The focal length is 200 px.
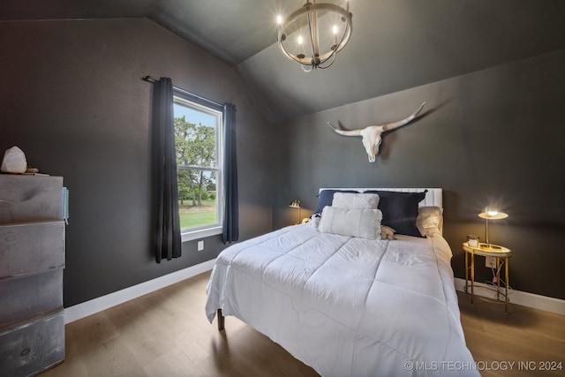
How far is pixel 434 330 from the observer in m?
0.76

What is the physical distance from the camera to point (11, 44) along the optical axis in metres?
1.48

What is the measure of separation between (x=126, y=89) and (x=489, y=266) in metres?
4.08

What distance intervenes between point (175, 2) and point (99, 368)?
311cm

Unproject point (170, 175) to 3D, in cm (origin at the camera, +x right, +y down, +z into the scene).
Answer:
(-126, -15, 224)

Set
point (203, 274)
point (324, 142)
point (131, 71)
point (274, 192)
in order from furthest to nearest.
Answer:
point (274, 192), point (324, 142), point (203, 274), point (131, 71)

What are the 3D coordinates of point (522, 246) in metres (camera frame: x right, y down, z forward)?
(2.37, 0.58, 1.97)

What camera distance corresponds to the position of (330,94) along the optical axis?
2916 millimetres

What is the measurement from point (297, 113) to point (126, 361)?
3.51 m

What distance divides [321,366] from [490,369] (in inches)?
48.2

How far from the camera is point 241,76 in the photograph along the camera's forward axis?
3160 millimetres

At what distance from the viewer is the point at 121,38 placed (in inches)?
78.6

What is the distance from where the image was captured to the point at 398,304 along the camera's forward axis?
88cm

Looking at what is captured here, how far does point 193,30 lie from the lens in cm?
235

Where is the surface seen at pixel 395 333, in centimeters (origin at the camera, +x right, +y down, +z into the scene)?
(45, 58, 80)

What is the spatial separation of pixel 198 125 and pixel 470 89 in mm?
3309

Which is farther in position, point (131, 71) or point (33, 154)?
point (131, 71)

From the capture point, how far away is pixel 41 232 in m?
1.28

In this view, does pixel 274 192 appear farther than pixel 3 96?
Yes

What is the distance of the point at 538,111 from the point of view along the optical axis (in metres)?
1.89

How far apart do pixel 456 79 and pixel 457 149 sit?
0.79 m

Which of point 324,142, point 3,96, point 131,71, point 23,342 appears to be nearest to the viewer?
point 23,342
